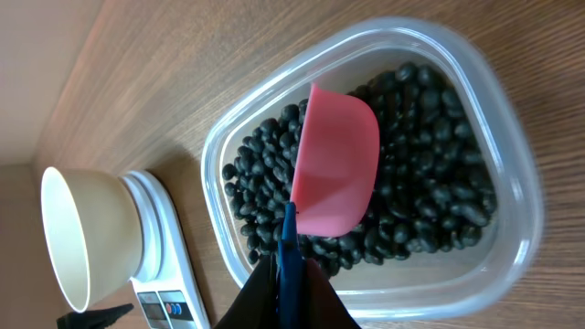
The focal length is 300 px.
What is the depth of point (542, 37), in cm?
13.4
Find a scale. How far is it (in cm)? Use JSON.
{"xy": [163, 279], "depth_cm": 35.8}
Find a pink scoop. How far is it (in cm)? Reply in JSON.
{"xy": [335, 168], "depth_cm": 13.4}
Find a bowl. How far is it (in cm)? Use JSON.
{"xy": [437, 286], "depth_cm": 11.1}
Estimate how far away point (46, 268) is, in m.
0.87
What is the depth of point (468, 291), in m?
0.10
